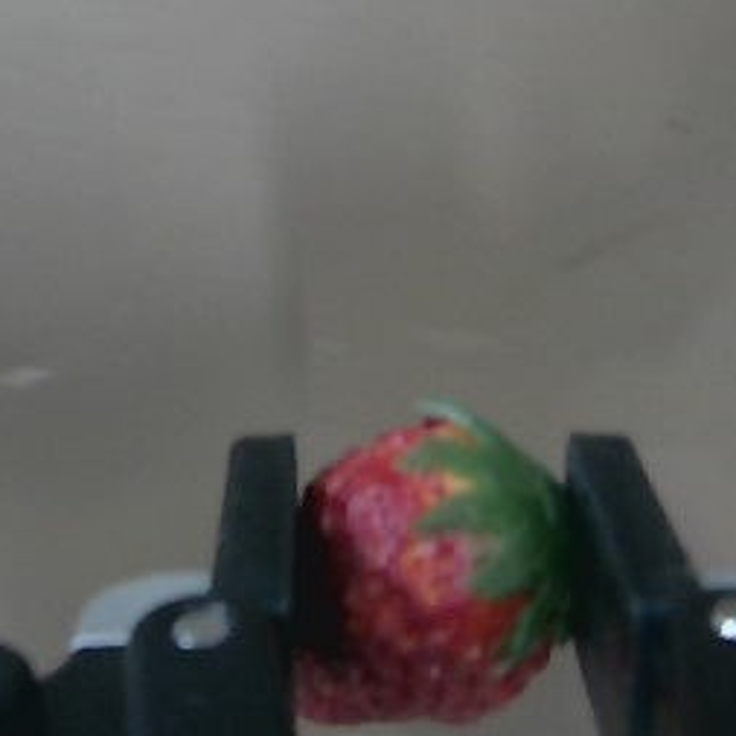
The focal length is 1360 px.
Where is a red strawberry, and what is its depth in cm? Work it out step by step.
Position in the image: (423, 568)
Edges: (433, 417), (433, 720)
Size in pixels = 720 - 417 = 303 px
Actual size ≈ 3.1 cm
Distance = focal length × actual size / size in pixels = 1360 × 3.1 / 303 = 13.9 cm
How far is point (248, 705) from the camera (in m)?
0.10
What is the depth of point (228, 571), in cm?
12.5
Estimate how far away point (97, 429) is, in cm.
19.0
